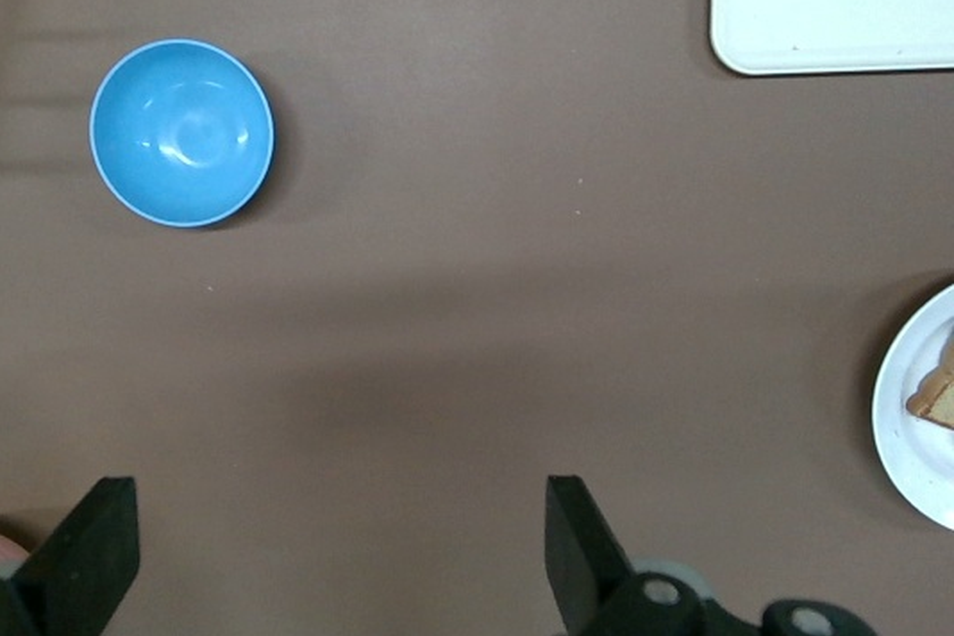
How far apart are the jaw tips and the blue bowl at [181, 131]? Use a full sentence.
The blue bowl is located 42.5 cm from the end effector's fingertips.
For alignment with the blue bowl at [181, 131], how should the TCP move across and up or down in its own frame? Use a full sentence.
The gripper should go 15.1 cm to the left and 10.5 cm up.
